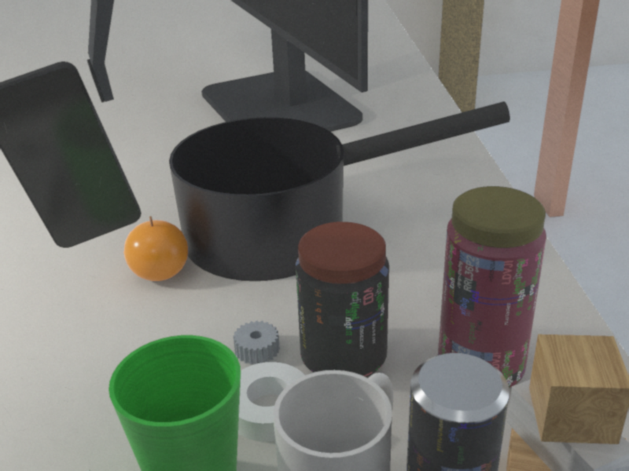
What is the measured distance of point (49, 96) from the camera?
0.50 metres

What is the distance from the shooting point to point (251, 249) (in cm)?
70.6

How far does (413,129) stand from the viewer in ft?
2.46

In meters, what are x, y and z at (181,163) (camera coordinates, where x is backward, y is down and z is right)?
(-0.773, -0.073, -0.135)

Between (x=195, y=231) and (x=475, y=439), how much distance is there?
0.39 metres

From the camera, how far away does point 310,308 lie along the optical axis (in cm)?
57.4

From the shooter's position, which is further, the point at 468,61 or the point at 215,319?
the point at 468,61

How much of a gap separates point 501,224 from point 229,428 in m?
0.22

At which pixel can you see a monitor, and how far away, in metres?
(319, 38), 0.883 metres

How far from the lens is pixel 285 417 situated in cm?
46.3

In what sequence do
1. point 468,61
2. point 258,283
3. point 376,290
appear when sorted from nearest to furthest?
1. point 376,290
2. point 258,283
3. point 468,61

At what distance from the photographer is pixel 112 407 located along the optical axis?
1.949 feet

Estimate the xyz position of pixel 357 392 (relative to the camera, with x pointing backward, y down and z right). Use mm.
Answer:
(-472, 97, 26)

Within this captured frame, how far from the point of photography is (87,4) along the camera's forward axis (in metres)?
1.55

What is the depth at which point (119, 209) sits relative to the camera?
57.6cm

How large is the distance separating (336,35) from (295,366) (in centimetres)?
39.2

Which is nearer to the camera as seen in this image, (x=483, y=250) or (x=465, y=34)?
(x=483, y=250)

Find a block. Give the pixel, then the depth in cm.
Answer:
[579, 388], 43.6 cm

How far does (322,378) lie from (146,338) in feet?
0.80
